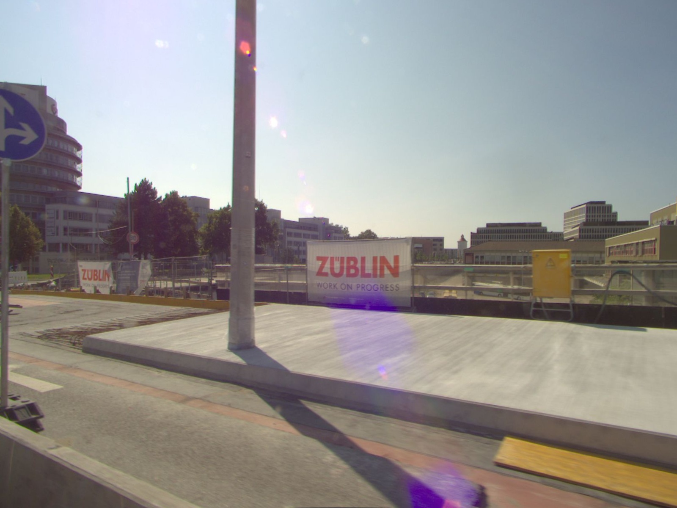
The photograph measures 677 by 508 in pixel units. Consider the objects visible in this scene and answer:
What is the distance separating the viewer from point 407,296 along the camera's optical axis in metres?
10.7

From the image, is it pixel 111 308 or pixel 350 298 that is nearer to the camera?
pixel 350 298

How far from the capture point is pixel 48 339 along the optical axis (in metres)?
8.78

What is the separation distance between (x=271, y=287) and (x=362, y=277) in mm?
3453

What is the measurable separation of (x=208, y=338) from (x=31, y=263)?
225 feet

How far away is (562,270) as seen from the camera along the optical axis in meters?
8.55

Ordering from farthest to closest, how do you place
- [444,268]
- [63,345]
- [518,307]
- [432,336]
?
[444,268]
[518,307]
[63,345]
[432,336]

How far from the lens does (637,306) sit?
817 cm

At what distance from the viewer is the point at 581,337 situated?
22.6 feet

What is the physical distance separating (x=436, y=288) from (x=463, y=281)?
0.72 meters

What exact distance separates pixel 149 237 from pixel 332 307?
70.0m

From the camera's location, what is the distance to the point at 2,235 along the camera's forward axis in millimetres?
45280

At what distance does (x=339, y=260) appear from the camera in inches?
465

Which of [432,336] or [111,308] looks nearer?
[432,336]

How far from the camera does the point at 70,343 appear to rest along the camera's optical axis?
8.37 meters

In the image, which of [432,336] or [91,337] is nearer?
[432,336]

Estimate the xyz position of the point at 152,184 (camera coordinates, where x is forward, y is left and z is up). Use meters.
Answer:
(67.93, 30.22, 10.78)

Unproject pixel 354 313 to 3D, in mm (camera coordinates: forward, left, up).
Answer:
(9833, -391, -1370)

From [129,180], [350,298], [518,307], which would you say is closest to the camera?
[518,307]

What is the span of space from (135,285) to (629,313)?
19113 mm

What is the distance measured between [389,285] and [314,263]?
8.19 feet

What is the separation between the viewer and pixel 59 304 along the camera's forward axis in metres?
15.1

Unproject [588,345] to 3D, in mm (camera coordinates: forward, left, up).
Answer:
(6256, -3786, -1333)
